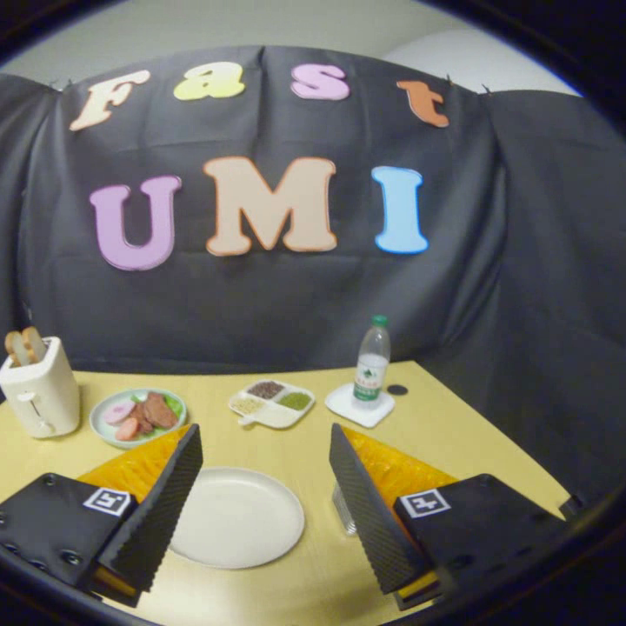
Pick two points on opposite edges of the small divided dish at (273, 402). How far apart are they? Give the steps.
True size ≈ 17.7 cm
Opposite edges: (230, 399), (310, 407)
Apparent size = √((310 − 230)² + (407 − 399)²) = 80 px
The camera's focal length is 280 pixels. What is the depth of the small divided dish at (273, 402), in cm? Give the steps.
Distance from the camera = focal length × true size ÷ apparent size = 280 × 17.7 ÷ 80 = 62.0 cm
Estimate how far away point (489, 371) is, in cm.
91.7
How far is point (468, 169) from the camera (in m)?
0.724
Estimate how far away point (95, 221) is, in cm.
70.1
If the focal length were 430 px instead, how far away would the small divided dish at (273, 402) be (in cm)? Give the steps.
Distance from the camera = focal length × true size ÷ apparent size = 430 × 17.7 ÷ 80 = 95.1 cm
